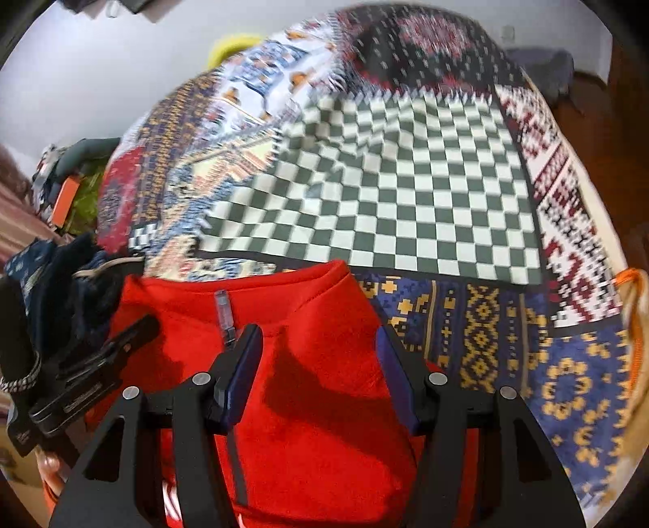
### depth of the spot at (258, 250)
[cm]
Looks like 17.3 cm.

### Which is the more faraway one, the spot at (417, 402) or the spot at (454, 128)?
The spot at (454, 128).

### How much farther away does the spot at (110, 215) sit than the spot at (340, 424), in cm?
Roughly 21.2 cm farther from the camera.

